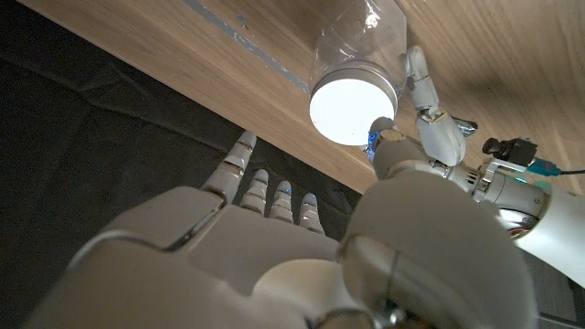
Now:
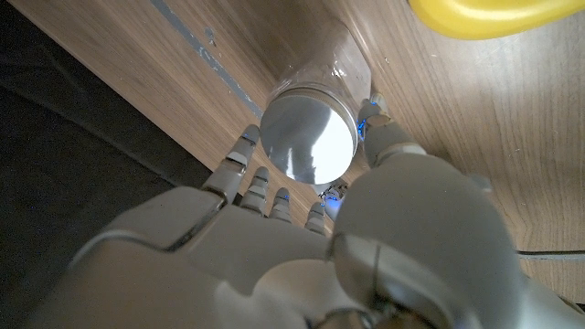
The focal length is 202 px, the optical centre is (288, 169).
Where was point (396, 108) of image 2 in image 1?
[437, 46]
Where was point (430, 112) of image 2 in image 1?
[477, 41]
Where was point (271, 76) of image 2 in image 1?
[302, 43]
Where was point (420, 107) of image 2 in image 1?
[464, 38]
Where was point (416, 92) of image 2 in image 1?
[459, 25]
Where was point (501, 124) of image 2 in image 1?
[568, 36]
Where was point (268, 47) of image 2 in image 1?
[296, 16]
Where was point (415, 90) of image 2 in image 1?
[458, 22]
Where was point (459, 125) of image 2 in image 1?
[513, 48]
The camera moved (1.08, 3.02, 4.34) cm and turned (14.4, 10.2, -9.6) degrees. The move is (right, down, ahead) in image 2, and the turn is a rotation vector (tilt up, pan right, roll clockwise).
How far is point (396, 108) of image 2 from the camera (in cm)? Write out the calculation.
In image 1: (437, 46)
Lens distortion: small, but non-square pixels can throw off triangulation
Estimated depth ≈ 26.4 cm
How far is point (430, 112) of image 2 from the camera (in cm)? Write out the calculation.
In image 1: (477, 41)
Lens distortion: small, but non-square pixels can throw off triangulation
Estimated depth ≈ 25.7 cm
